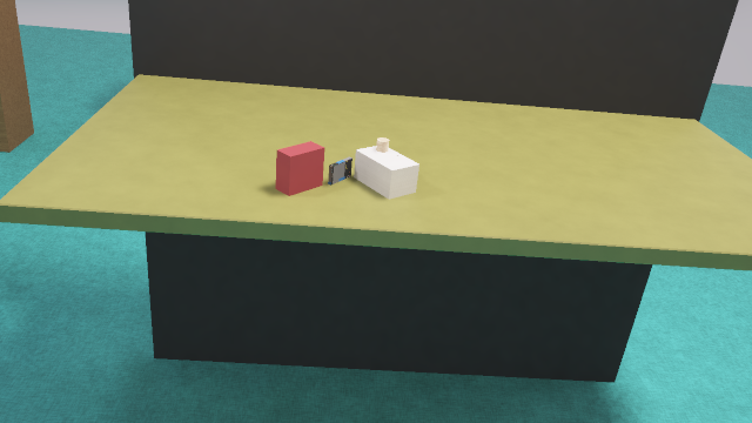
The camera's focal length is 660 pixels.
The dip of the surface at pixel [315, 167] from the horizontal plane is 90 deg.
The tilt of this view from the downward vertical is 64 deg.
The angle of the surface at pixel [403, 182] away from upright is 0 deg.
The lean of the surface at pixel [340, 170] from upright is 1 deg.
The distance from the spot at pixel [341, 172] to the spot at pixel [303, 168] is 8.2 centimetres.
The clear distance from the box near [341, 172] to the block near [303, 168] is 1.1 centimetres.
